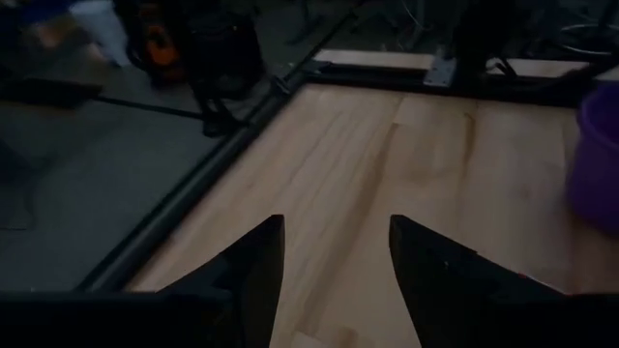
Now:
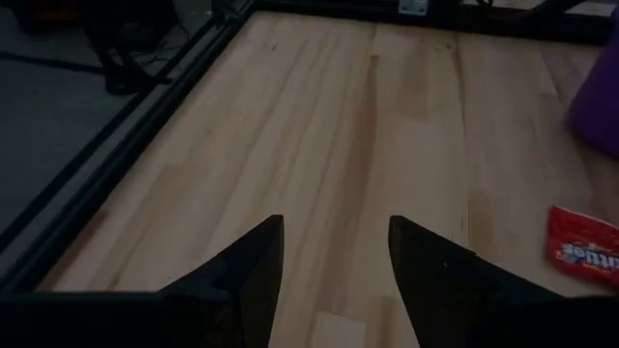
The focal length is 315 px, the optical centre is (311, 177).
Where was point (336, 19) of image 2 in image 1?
[370, 90]
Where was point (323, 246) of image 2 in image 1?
[313, 282]
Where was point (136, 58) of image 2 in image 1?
[228, 105]
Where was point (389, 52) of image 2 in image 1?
[409, 120]
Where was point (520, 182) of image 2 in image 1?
[499, 247]
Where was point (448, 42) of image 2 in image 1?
[468, 110]
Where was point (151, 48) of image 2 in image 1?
[240, 97]
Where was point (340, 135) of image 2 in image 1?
[349, 194]
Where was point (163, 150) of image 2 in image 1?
[217, 197]
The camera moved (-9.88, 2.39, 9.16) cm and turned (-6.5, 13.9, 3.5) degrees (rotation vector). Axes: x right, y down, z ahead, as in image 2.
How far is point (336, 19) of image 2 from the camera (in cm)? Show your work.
Same point in image 1: (370, 90)
Lens distortion: small
With the camera's turn undone = (370, 90) rotated by (6.5, -13.9, -3.5) degrees = (287, 50)
Parallax in x = 287 - 336 = -49 px
Pixels from centre = 287 - 311 = -24 px
Depth = (focal length × move right - pixels from centre × move ahead) / parallax = (315 × (-9.88) - (-24) × 9.16) / (-49) = (-3112.2 - (-219.84)) / (-49) = -2892.36 / (-49) = 59.0 cm
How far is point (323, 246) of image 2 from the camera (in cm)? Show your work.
Same point in image 1: (313, 282)
Lens distortion: small
With the camera's turn undone = (313, 282) rotated by (6.5, -13.9, -3.5) degrees = (242, 248)
Parallax in x = 242 - 323 = -81 px
Pixels from centre = 242 - 311 = -69 px
Depth = (focal length × move right - pixels from centre × move ahead) / parallax = (315 × (-9.88) - (-69) × 9.16) / (-81) = (-3112.2 - (-632.04)) / (-81) = -2480.16 / (-81) = 30.6 cm
